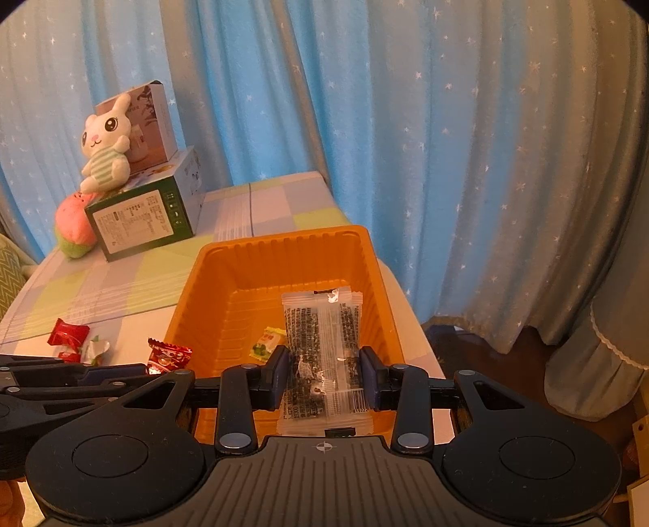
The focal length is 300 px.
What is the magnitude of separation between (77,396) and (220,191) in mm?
676

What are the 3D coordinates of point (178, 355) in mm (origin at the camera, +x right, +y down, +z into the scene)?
(-99, 51, 186)

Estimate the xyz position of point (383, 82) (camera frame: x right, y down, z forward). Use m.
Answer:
(0.143, -0.477, 0.610)

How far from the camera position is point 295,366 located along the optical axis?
0.438 feet

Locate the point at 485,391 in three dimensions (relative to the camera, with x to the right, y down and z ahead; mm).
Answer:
(47, 33, 76)

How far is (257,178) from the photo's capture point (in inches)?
32.33

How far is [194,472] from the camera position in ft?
0.148

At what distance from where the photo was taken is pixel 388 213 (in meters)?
0.852

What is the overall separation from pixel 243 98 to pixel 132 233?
1.495ft

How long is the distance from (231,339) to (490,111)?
31.03 inches

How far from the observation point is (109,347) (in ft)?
1.108

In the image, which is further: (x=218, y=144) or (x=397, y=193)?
(x=397, y=193)

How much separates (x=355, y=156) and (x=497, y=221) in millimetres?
492

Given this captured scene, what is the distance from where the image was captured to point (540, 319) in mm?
1078

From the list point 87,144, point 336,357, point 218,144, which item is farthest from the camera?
point 218,144

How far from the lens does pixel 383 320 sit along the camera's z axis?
0.832ft

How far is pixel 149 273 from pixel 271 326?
0.869 feet

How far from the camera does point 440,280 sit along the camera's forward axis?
103.5cm

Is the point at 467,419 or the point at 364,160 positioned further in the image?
the point at 364,160

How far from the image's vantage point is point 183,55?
1.643 feet

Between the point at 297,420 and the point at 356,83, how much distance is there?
0.746 metres

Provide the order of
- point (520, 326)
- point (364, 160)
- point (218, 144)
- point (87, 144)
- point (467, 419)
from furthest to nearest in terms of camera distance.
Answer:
point (520, 326)
point (364, 160)
point (218, 144)
point (87, 144)
point (467, 419)

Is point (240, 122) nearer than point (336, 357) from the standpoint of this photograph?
No
